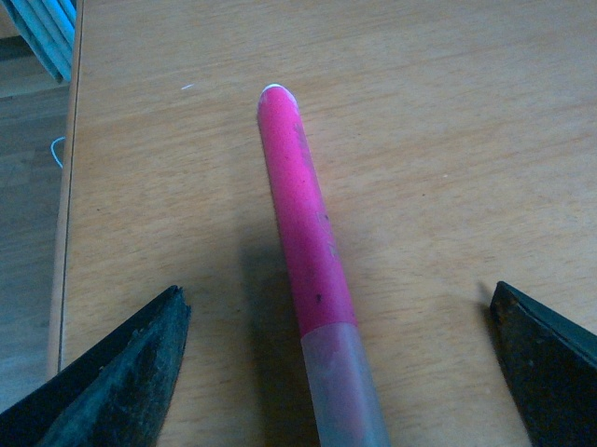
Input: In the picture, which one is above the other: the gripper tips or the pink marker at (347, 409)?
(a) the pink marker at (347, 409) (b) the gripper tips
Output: b
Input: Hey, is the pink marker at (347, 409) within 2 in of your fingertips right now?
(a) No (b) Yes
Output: b
